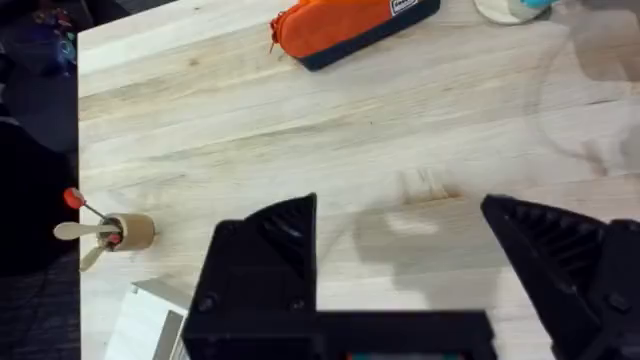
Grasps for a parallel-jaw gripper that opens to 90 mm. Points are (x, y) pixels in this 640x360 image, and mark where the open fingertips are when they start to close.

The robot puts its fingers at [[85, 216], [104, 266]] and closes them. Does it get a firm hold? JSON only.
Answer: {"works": true}

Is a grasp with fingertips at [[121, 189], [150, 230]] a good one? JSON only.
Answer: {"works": false, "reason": "slips"}

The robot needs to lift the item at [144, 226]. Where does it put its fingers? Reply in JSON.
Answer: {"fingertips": [[89, 216], [106, 266]]}

